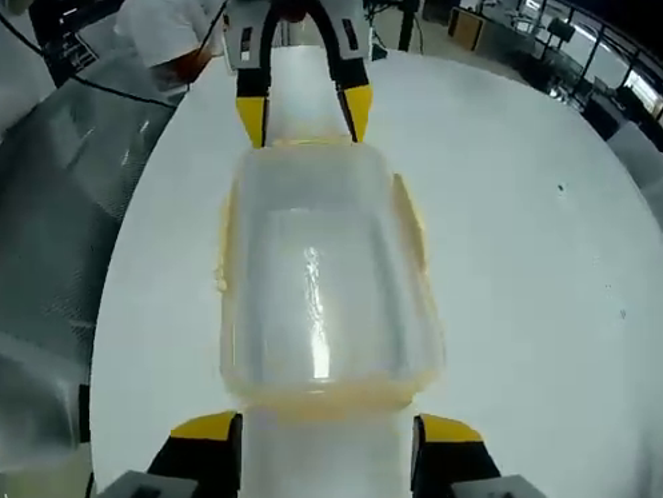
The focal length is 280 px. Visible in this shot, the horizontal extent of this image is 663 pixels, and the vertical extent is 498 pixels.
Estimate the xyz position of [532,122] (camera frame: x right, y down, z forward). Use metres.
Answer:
(0.431, -0.286, 0.446)

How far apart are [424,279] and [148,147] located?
1.339ft

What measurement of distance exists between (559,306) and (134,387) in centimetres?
40.5

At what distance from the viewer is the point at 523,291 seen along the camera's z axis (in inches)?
8.90

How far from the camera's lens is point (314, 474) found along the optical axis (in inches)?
5.62

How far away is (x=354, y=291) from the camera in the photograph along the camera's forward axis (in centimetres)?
21.4

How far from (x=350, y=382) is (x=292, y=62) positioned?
56.8 cm

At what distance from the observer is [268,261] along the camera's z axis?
0.22 m

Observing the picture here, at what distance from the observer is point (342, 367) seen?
18.3 centimetres

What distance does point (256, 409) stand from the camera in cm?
16.6

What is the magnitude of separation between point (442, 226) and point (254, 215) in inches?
6.98

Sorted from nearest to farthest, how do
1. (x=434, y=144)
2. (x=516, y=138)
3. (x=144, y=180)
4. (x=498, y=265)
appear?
(x=498, y=265), (x=144, y=180), (x=434, y=144), (x=516, y=138)

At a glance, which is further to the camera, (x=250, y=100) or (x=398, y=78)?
(x=398, y=78)

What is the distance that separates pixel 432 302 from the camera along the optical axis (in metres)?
0.22

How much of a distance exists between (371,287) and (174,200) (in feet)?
0.72

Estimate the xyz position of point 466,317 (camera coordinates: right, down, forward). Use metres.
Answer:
(0.113, 0.054, 0.210)

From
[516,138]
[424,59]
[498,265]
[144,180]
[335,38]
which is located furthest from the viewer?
[424,59]

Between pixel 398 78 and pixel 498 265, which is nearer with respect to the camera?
pixel 498 265

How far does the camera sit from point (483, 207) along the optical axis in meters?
0.28

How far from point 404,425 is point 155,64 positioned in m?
0.91

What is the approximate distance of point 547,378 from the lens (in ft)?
0.59

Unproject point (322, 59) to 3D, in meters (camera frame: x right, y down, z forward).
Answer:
(-0.015, -0.399, 0.491)

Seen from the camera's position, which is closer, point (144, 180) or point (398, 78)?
point (144, 180)
